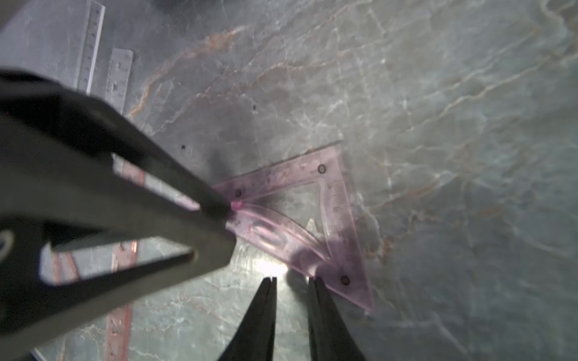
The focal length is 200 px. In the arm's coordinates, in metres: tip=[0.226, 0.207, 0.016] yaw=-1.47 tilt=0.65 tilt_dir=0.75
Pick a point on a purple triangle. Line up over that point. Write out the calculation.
Purple triangle: pixel (281, 238)
Going straight down, the gripper lands at: (297, 284)
Offset right in the picture: about -0.009 m
Offset up in the picture: about 0.021 m
Picture right, in the arm's axes = (cos(yaw), sin(yaw)) = (cos(-1.47), sin(-1.47)) = (0.101, -0.995)
Picture up, in the arm's axes = (-sin(yaw), cos(yaw)) = (0.995, 0.101)
Move = offset right * picture right + offset up * picture up = -0.009 * (0.101, -0.995) + 0.021 * (0.995, 0.101) = (0.020, 0.011) m
New position = tip + move = (0.226, 0.207) + (0.020, 0.011) = (0.246, 0.218) m
Length of the move = sqrt(0.020^2 + 0.011^2) = 0.023 m
Lined up before the move (within 0.02 m)? 0.023 >= 0.02, so no
